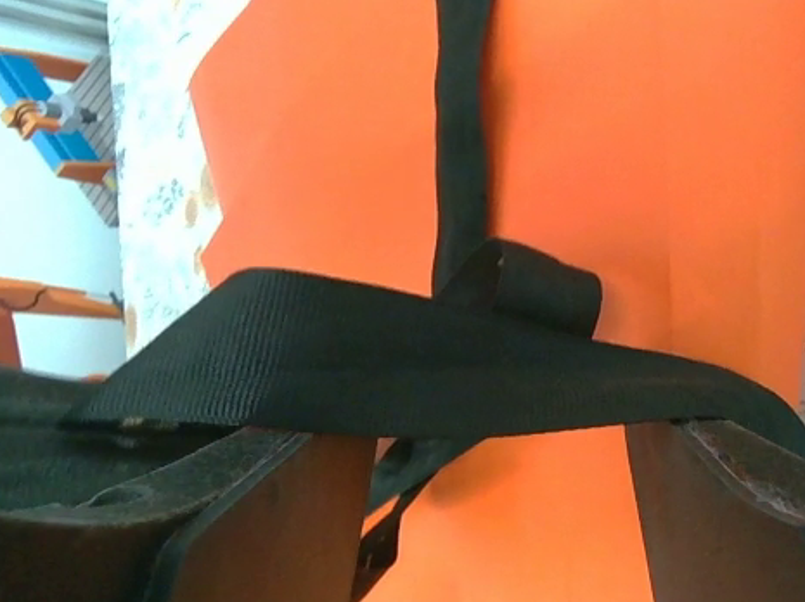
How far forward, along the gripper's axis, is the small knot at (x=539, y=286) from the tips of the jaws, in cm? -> 1.5 cm.
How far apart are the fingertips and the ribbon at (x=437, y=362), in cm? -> 3.9 cm.
